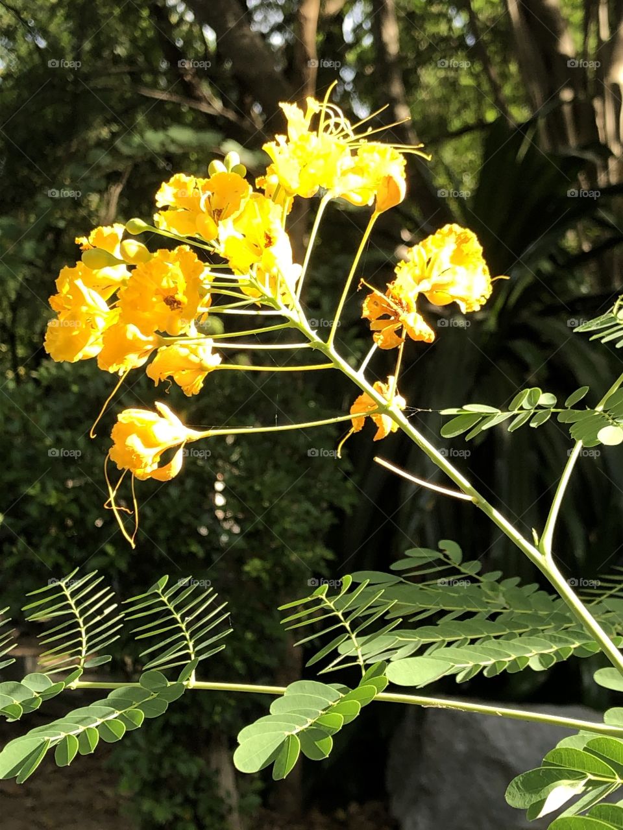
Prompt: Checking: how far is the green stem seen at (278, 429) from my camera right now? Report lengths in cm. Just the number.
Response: 45.4

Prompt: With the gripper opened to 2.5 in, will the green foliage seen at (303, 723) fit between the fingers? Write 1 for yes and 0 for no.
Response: 1

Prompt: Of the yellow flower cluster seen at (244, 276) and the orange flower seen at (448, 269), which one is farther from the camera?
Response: orange flower

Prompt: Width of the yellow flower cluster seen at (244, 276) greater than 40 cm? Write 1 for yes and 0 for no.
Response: 0

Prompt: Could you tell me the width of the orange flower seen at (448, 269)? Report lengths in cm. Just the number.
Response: 4.1

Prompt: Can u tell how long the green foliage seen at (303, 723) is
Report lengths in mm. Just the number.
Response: 65

